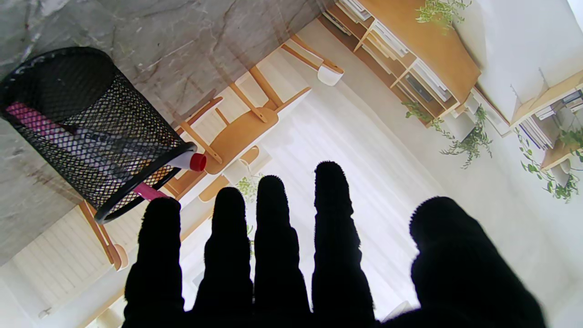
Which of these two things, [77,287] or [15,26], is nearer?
[15,26]

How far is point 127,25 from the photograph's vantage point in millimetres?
179

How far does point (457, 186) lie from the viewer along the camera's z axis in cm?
51.4

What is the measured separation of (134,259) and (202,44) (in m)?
0.400

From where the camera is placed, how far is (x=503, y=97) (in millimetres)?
609

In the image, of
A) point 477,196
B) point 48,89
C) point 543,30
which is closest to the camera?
point 48,89

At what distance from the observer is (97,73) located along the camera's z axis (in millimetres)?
177

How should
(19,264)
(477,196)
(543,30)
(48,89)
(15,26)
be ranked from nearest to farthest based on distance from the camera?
(15,26) < (48,89) < (19,264) < (477,196) < (543,30)

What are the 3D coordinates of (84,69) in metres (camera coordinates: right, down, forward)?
(-0.137, -0.066, 0.168)

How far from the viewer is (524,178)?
0.577m

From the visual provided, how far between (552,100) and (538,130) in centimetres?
10.3

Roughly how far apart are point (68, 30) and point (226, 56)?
23.5 centimetres

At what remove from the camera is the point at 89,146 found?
0.172 metres

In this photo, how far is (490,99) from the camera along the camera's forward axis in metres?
0.593

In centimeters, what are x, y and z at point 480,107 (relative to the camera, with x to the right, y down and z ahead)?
(44.9, -13.4, 56.7)

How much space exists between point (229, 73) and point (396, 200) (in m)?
0.394

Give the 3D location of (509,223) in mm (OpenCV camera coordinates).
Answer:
(490, 126, 537)

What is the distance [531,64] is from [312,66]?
23.58 inches

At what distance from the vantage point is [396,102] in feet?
1.717

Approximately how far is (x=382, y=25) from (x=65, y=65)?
595 millimetres

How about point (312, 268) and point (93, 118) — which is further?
point (312, 268)

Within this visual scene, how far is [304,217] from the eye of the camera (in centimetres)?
46.4
